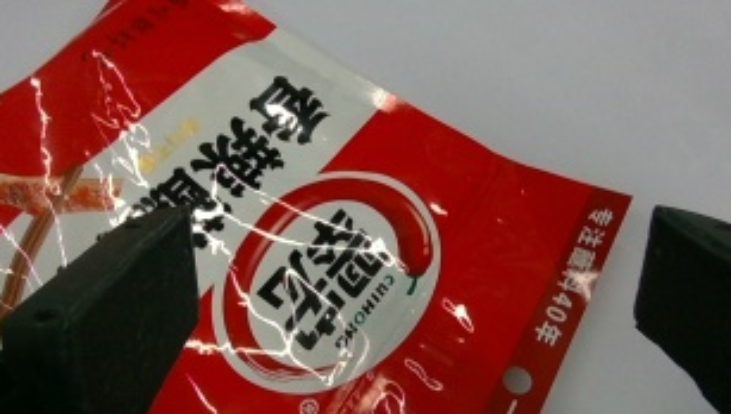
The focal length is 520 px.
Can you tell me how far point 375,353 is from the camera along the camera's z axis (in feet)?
0.504

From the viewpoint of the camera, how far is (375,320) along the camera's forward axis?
160 millimetres

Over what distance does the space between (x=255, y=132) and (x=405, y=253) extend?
7.2 cm

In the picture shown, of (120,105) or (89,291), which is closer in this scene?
(89,291)

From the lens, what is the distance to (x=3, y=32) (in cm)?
21.5

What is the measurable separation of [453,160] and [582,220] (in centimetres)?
5.1

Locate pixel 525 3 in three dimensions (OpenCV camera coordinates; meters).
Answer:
(0.078, -0.100, 0.250)

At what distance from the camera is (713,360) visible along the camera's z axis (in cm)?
7.7

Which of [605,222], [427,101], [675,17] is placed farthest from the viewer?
[675,17]

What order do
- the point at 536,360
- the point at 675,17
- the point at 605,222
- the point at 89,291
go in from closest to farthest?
the point at 89,291 < the point at 536,360 < the point at 605,222 < the point at 675,17

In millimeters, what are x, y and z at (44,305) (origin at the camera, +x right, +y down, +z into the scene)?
(-39, 12, 63)

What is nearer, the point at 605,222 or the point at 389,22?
the point at 605,222

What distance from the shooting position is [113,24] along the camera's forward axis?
0.629 feet

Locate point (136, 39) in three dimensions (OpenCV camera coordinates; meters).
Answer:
(-0.085, -0.062, 0.190)

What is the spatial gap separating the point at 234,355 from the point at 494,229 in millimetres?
94

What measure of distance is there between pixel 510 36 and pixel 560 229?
107 mm

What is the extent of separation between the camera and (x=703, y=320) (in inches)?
3.08

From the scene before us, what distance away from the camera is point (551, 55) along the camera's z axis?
0.770 ft

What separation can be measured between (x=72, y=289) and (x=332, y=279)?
0.346ft

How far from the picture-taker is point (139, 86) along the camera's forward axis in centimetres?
18.3

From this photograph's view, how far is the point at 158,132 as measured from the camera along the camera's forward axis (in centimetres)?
18.0

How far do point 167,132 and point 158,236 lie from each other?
113 mm
